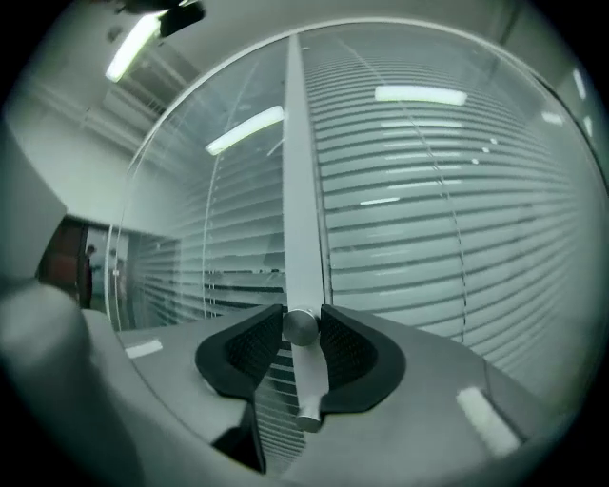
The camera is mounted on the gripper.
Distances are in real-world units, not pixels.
<question>How long would a straight line from the point at <225, 171> to the point at <349, 262> be? Roughly is fine.</question>
<answer>About 242 millimetres.</answer>
<question>Tell me if the point at <266, 169> is nearer to the camera than 300 millimetres.</question>
<answer>Yes.</answer>
<question>The point at <318, 328> — depth? Roughly is fine.</question>
<answer>About 112 millimetres.</answer>
<question>From where the camera sits, does the point at <351, 115> lie nearer than the point at <225, 171>?</question>
<answer>Yes.</answer>
<question>Estimate how far from the lens the point at <349, 262> is. Roughly is fine.</question>
<answer>About 132 millimetres.</answer>
<question>Estimate depth: the point at <314, 310>. Roughly is fine.</question>
<answer>About 121 millimetres.</answer>
<question>The point at <414, 267> closer than 230 millimetres to the lens?</question>
<answer>Yes.</answer>
<question>How much is the distance from the point at <318, 328> to the point at <414, 267>? Roughly is fine.</question>
<answer>About 102 millimetres.</answer>
